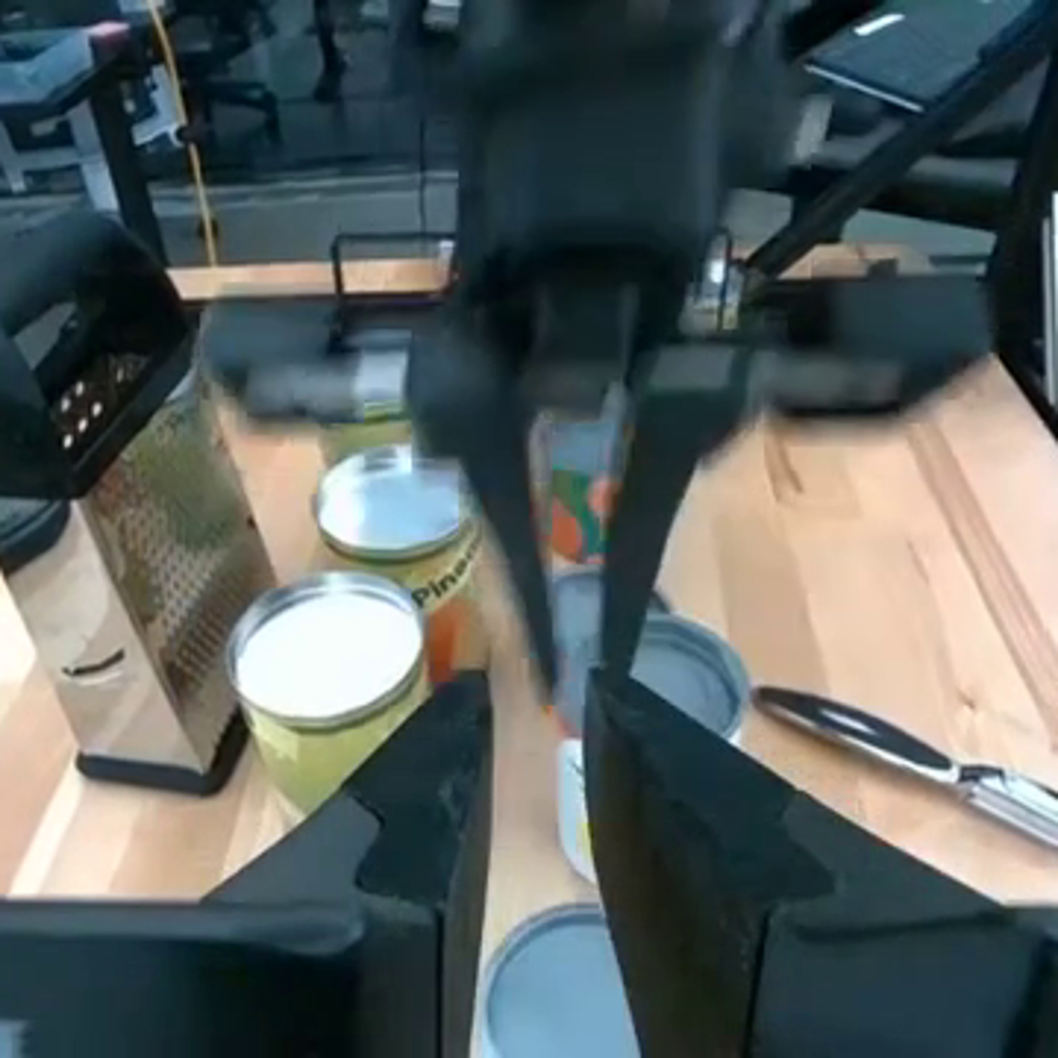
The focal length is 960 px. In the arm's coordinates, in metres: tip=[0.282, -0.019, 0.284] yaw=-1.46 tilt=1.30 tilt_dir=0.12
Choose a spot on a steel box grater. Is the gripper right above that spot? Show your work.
Steel box grater: pixel (77, 442)
Spot straight below the gripper: below the image
Error right in the image ≈ -0.150 m
Error up in the image ≈ 0.229 m
Image right, in the arm's axes = (cos(yaw), sin(yaw)) = (cos(-1.46), sin(-1.46)) = (0.111, -0.994)
Image up, in the arm's axes = (-sin(yaw), cos(yaw)) = (0.994, 0.111)
Move = error right × image right + error up × image up = -0.150 × (0.111, -0.994) + 0.229 × (0.994, 0.111) = (0.211, 0.175) m
Target = tip + move = (0.282, -0.019) + (0.211, 0.175) = (0.493, 0.156) m
Distance to move = √(0.211² + 0.175²) = 0.274 m
Lined up (within 0.02 m)? 0.274 ≥ 0.02, so no
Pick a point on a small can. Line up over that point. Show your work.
Small can: pixel (327, 671)
Spot straight below the gripper: below the image
Error right in the image ≈ -0.055 m
Error up in the image ≈ 0.156 m
Image right, in the arm's axes = (cos(yaw), sin(yaw)) = (cos(-1.46), sin(-1.46)) = (0.111, -0.994)
Image up, in the arm's axes = (-sin(yaw), cos(yaw)) = (0.994, 0.111)
Move = error right × image right + error up × image up = -0.055 × (0.111, -0.994) + 0.156 × (0.994, 0.111) = (0.149, 0.072) m
Target = tip + move = (0.282, -0.019) + (0.149, 0.072) = (0.431, 0.053) m
Distance to move = √(0.149² + 0.072²) = 0.165 m
Lined up before the move (within 0.02 m)? 0.165 ≥ 0.02, so no
